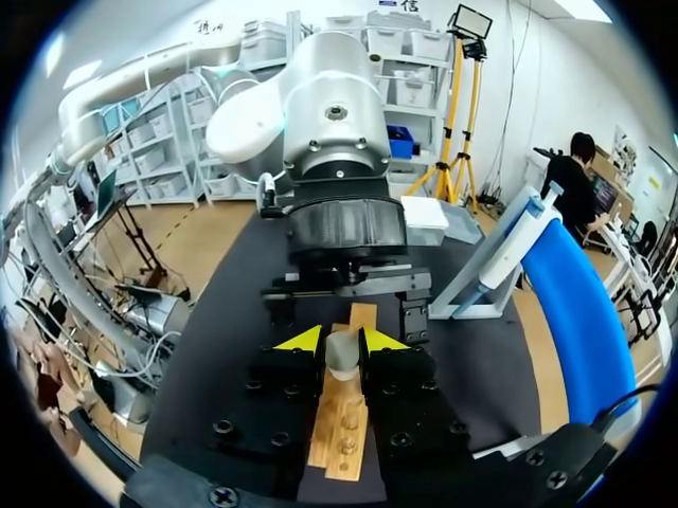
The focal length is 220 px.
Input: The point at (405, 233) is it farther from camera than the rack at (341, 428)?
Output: No.
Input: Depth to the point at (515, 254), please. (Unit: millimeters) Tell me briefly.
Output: The range from the camera to the point at (515, 254) is 190 millimeters.
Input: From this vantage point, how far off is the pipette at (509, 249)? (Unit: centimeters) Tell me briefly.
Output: The camera is separated from the pipette at (509, 249) by 19.2 centimeters.
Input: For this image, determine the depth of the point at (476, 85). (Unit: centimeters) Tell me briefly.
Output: In this image, the depth of the point at (476, 85) is roughly 118.4 centimeters.
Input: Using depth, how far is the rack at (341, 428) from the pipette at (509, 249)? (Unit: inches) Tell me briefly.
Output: Taking depth into account, the rack at (341, 428) and the pipette at (509, 249) are 10.4 inches apart.
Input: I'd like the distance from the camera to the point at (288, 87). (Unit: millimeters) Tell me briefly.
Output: In this image, the depth of the point at (288, 87) is roughly 179 millimeters.
